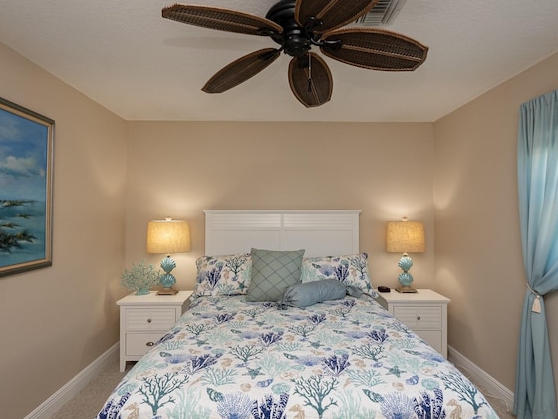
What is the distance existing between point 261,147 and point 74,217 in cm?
192

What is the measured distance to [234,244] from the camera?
359 centimetres

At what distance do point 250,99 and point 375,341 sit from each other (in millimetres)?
2239

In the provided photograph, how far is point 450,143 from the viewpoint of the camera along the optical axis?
340 centimetres

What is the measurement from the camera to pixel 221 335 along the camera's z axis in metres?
1.99

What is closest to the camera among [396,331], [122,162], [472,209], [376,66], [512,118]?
[376,66]

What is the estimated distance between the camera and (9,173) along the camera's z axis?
211cm

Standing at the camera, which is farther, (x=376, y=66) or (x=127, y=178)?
(x=127, y=178)

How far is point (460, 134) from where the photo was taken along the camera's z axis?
323 centimetres

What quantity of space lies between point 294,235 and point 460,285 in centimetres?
169

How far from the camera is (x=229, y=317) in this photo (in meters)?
2.33

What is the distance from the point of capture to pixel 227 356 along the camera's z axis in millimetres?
1705

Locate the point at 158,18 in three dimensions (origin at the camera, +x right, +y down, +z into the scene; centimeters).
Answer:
(-65, -104, 185)

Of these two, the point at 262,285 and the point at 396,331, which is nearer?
the point at 396,331

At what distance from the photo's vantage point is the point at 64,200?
8.72ft

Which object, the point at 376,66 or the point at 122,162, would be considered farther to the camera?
the point at 122,162

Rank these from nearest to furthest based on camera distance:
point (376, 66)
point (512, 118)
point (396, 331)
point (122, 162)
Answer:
point (376, 66) < point (396, 331) < point (512, 118) < point (122, 162)

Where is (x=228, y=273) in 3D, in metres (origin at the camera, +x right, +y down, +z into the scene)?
(-0.46, 0.58, 3.04)

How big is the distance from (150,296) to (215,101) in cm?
196

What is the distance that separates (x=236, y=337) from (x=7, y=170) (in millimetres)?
1762

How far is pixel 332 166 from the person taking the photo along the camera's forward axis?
3.73m

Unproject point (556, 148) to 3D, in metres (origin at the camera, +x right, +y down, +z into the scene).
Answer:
(1.74, -0.38, 2.13)

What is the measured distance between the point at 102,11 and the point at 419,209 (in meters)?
3.33
